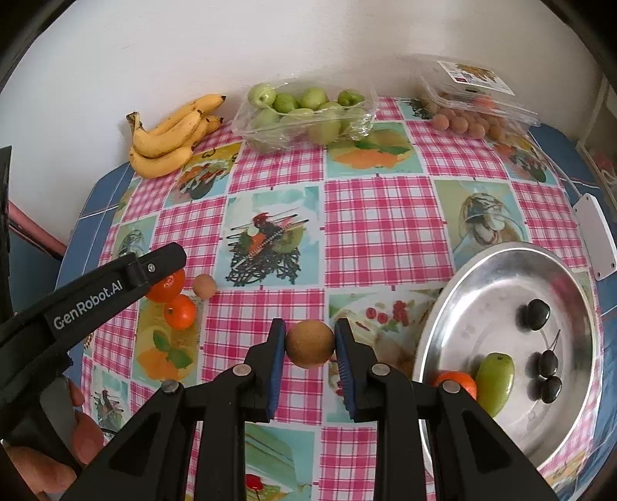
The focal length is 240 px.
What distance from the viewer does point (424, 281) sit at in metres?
0.196

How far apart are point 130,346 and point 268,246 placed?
0.763 ft

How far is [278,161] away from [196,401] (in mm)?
290

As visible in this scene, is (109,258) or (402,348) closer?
(402,348)

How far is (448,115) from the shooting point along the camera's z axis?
0.246 meters

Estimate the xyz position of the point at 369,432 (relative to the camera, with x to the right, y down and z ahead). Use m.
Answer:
(0.052, 0.141, 0.157)

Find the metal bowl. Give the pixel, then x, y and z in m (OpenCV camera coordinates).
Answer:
(482, 281), at (0.159, 0.016, 0.171)

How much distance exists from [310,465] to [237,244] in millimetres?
237

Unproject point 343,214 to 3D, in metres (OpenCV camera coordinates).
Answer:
(0.037, -0.052, 0.238)

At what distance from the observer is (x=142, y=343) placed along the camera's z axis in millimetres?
233

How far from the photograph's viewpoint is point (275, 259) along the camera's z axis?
23.6cm

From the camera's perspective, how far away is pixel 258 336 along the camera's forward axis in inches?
8.26

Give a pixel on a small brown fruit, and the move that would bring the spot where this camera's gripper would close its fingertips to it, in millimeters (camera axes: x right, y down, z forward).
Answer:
[203, 286], offset (-105, -15, 91)

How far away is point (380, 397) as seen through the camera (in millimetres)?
67

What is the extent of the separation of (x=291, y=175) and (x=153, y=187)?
27.6 cm

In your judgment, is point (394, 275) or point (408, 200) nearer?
point (394, 275)

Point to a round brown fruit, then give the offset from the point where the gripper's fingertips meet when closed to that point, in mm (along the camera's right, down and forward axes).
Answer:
[311,344], offset (1, 1, -21)

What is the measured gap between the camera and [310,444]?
162 millimetres

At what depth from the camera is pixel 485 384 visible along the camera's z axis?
12.7cm

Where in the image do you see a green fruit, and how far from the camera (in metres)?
(496, 380), 0.122 metres

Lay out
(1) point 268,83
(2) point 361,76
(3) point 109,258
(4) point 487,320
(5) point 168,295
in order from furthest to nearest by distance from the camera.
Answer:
(3) point 109,258
(2) point 361,76
(1) point 268,83
(4) point 487,320
(5) point 168,295
